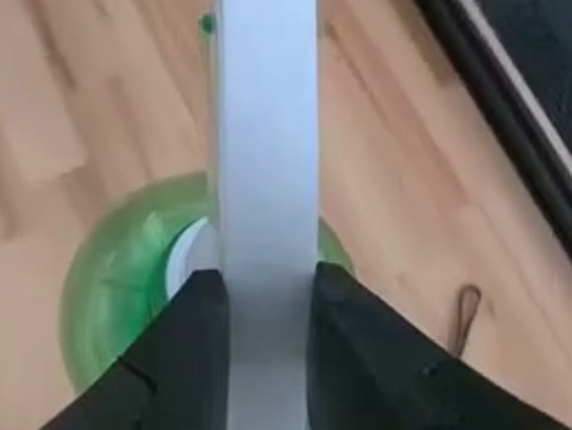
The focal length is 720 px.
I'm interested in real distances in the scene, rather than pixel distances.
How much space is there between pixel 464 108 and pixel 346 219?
117 millimetres

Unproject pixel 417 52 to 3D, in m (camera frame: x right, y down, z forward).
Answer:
(0.088, -0.112, 0.506)

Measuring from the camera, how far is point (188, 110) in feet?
1.51

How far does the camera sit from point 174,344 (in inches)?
3.04

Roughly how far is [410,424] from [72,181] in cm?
39.6

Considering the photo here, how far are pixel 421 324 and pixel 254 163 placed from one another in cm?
37.2

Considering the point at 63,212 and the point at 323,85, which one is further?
the point at 323,85

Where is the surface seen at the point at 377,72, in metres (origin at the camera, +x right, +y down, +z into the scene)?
(0.060, -0.097, 0.496)

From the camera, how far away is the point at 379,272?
46.0 cm

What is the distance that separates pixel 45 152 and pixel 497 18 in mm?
481

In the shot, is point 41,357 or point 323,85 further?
point 323,85

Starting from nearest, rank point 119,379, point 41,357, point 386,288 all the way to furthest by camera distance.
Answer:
1. point 119,379
2. point 41,357
3. point 386,288

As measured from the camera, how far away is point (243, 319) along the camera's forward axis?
0.11 metres

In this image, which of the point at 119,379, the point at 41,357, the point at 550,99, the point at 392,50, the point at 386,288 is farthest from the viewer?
the point at 550,99

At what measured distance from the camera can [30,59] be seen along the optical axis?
1.471 feet

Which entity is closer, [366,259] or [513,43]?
[366,259]

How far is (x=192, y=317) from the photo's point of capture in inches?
3.36

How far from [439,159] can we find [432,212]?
0.04m

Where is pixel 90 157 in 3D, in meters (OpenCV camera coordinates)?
(-0.123, -0.036, 0.440)

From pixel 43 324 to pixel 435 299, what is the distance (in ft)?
0.78

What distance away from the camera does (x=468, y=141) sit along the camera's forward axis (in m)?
0.50

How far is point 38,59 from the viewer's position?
450mm

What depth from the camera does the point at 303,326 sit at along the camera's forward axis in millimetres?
105
